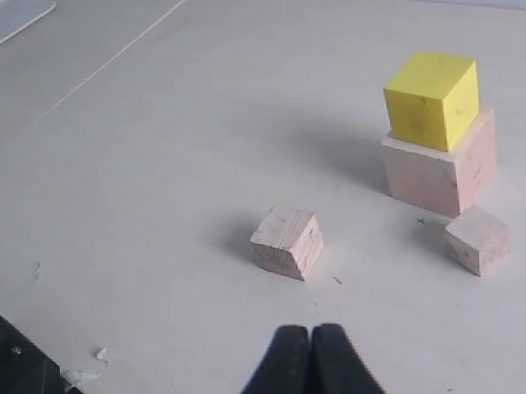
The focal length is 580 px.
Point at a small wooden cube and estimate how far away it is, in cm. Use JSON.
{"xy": [287, 242], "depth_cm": 55.0}
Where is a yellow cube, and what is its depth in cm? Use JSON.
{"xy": [434, 95], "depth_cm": 49.4}
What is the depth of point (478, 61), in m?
0.735
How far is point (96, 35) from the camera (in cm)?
112.1
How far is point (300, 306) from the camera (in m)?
0.557
